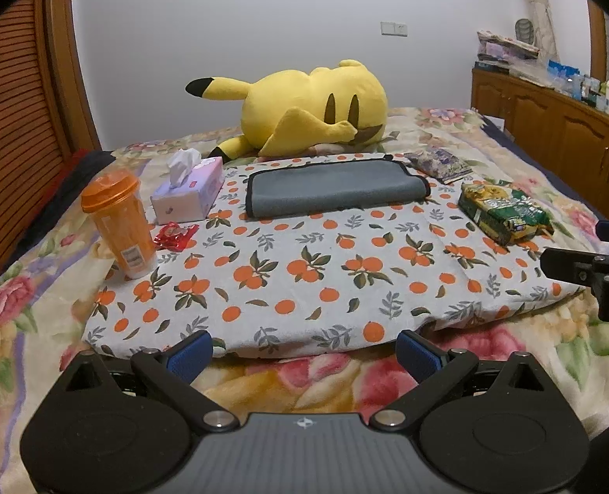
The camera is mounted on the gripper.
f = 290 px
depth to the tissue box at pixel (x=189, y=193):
43.0 cm
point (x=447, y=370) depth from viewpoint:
7.9 cm
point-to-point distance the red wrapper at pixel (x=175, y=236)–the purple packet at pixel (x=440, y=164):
51.0 cm
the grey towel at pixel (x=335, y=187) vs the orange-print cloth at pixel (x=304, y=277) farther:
the grey towel
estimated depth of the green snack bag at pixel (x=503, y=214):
35.2 cm
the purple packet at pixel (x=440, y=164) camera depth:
53.1 cm
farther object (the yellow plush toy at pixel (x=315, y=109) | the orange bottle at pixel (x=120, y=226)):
the yellow plush toy
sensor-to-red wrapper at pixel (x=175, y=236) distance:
40.5 cm
